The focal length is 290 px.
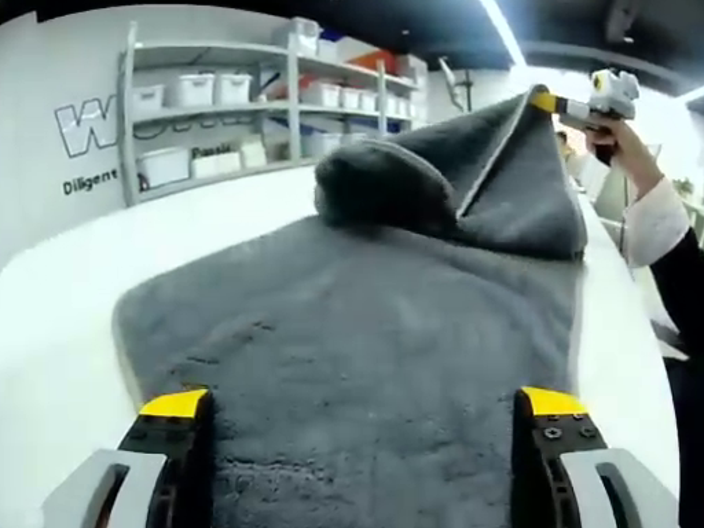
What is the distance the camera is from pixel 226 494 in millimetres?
68

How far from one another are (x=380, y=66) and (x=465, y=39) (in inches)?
76.99

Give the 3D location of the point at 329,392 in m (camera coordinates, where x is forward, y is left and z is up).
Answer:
(0.121, 0.010, -0.057)

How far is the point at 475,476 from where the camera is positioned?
0.238 ft

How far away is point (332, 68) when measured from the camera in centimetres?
283.7

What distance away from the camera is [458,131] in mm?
315

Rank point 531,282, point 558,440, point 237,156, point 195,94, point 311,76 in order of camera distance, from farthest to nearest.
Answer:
1. point 311,76
2. point 237,156
3. point 195,94
4. point 531,282
5. point 558,440

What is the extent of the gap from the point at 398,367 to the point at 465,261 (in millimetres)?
138

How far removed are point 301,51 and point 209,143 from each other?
1.29m

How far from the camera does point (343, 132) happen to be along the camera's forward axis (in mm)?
3929

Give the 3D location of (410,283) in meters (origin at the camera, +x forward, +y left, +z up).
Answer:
(0.209, -0.042, -0.014)

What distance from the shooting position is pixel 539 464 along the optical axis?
0.06 metres

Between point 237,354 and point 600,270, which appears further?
point 600,270

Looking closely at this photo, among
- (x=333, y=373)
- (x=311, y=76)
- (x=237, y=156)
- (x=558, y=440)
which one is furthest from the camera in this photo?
(x=311, y=76)

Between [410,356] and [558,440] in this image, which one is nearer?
[558,440]

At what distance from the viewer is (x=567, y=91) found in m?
3.79

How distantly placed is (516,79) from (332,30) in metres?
3.90

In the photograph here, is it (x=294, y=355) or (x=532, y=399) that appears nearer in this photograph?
(x=532, y=399)

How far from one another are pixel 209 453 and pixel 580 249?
347mm

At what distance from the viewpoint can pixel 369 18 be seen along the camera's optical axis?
293.4 centimetres

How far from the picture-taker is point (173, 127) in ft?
6.88

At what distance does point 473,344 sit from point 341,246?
0.17 m

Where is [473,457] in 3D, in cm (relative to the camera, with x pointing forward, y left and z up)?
(8.0, -4.2, -6.8)
